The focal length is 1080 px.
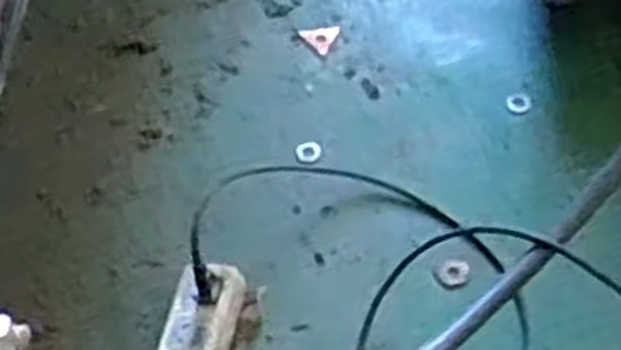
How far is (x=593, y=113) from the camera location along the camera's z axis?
1.18m

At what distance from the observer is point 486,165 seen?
42.10 inches

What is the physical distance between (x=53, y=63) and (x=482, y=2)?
0.46m

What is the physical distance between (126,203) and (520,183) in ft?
1.26

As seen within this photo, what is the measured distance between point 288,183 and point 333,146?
0.06 meters

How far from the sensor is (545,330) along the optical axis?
0.94m

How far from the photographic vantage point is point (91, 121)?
3.608ft

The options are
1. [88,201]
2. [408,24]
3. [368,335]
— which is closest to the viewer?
[368,335]

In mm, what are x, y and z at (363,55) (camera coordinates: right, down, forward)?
(56, -126, 1151)

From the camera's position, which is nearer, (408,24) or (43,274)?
(43,274)

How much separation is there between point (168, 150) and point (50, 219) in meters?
0.13

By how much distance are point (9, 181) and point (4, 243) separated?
2.49 inches

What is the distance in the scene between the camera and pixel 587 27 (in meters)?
1.15

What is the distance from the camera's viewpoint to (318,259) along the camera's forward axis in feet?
3.30

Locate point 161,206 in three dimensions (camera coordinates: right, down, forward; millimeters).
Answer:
(-144, 31, 1051)

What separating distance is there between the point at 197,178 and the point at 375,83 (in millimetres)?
213

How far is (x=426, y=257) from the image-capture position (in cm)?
99.2

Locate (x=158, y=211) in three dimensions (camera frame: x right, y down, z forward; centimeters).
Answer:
(-14.7, 3.5, 105.0)

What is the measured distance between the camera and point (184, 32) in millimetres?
1157

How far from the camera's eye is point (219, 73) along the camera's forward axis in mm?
1138

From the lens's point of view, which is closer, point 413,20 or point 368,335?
point 368,335

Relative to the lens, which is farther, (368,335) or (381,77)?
(381,77)

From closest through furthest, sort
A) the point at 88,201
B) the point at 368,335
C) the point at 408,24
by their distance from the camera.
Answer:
1. the point at 368,335
2. the point at 88,201
3. the point at 408,24
